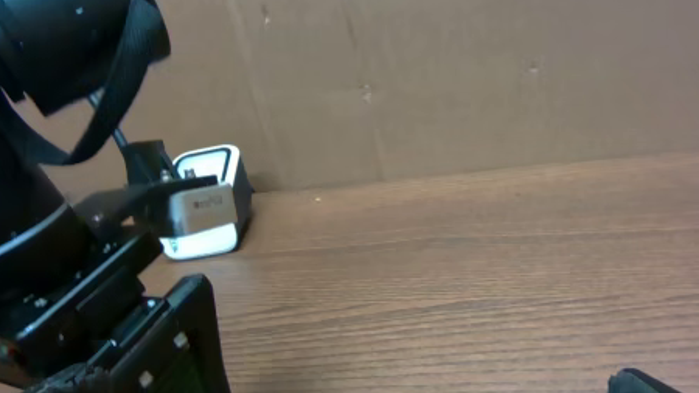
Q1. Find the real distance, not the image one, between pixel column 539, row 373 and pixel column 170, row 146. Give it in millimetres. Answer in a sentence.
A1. Pixel column 539, row 373 and pixel column 170, row 146 are 596 millimetres apart.

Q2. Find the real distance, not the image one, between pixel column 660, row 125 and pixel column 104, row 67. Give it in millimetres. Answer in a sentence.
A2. Pixel column 660, row 125 and pixel column 104, row 67 are 569 millimetres apart.

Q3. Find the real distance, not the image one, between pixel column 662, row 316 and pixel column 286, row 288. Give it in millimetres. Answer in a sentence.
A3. Pixel column 662, row 316 and pixel column 286, row 288 are 312 millimetres apart.

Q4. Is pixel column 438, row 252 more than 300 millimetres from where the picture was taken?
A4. yes

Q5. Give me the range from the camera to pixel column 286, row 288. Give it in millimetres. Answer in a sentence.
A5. The z-distance from the camera to pixel column 286, row 288 is 481 millimetres.

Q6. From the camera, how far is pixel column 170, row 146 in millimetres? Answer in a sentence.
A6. Measured from the camera, pixel column 170, row 146 is 738 millimetres away.

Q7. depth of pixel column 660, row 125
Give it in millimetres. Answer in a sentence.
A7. The estimated depth of pixel column 660, row 125 from the camera is 552 millimetres.

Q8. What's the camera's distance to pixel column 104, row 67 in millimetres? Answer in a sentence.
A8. The range from the camera to pixel column 104, row 67 is 194 millimetres.

